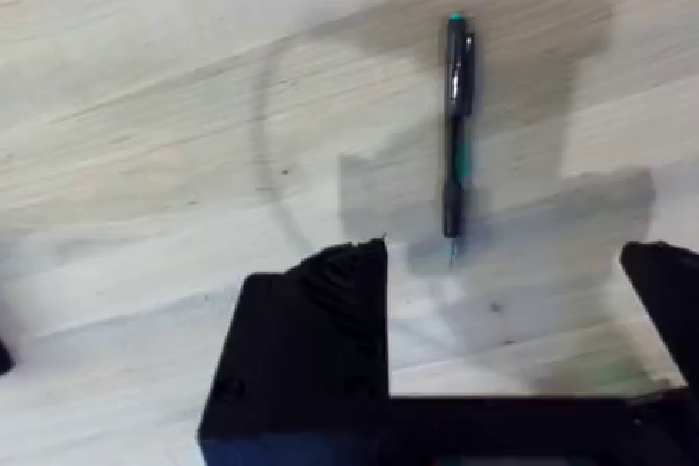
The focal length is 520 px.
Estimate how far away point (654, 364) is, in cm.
34.1
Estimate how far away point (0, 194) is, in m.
0.355
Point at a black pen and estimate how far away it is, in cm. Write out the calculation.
Position in the image: (460, 39)
Edge pixels: (456, 255), (460, 15)
Size in the image = sqrt((460 - 456)^2 + (255 - 15)^2) = 240 px
True size ≈ 14.5 cm
Distance = focal length * true size / size in the image = 520 * 14.5 / 240 = 31.4 cm
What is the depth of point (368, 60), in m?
0.307
